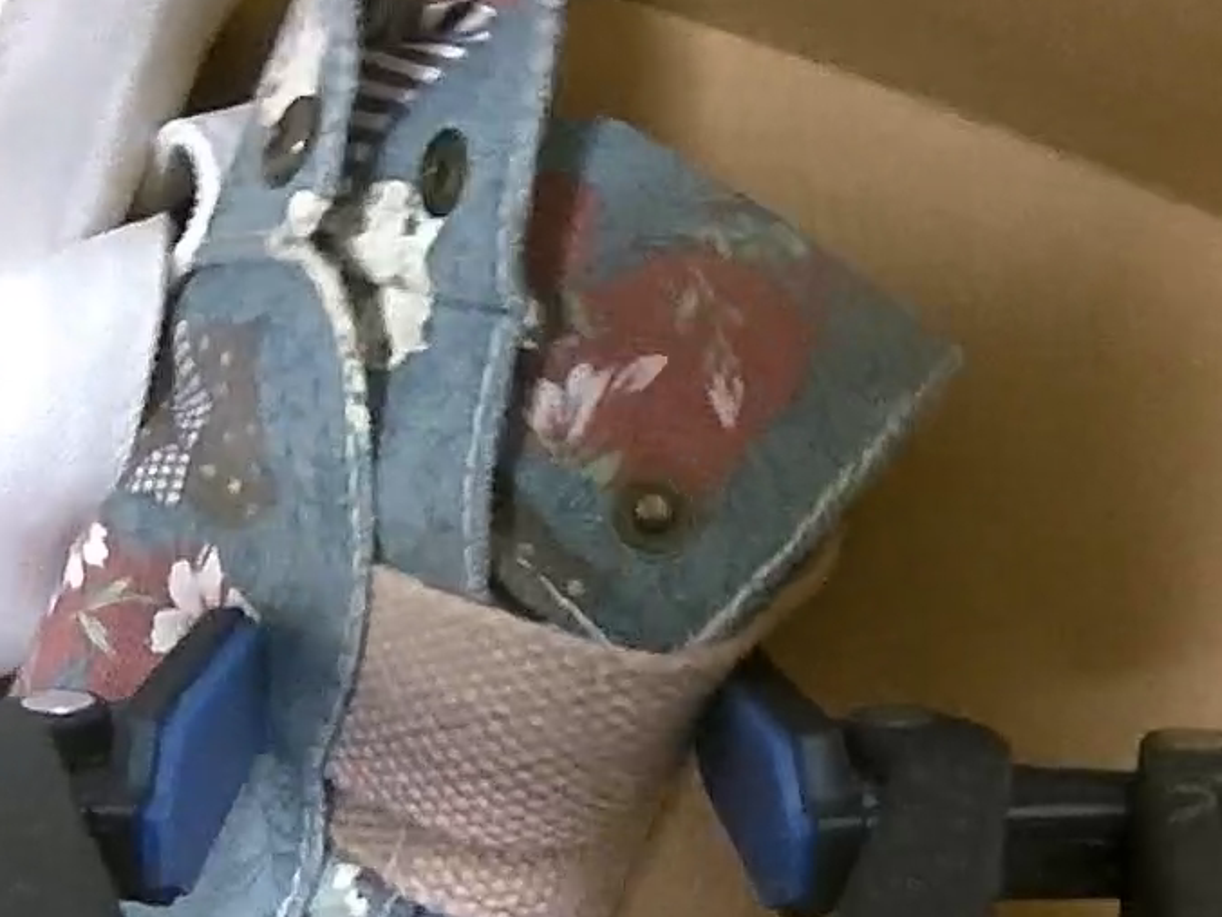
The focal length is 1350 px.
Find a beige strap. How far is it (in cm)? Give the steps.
Location: (510, 755)
Endpoints: (335, 750), (652, 824)
Apparent size = √((652 - 335)² + (824 - 750)²) = 326 px
Actual size ≈ 3.2 cm
Depth = focal length × actual size / apparent size = 1350 × 3.2 / 326 = 13.3 cm
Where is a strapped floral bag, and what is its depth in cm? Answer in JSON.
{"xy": [438, 321], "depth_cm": 12.3}
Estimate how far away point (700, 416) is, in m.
0.124
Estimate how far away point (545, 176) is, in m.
0.127
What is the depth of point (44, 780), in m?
0.087
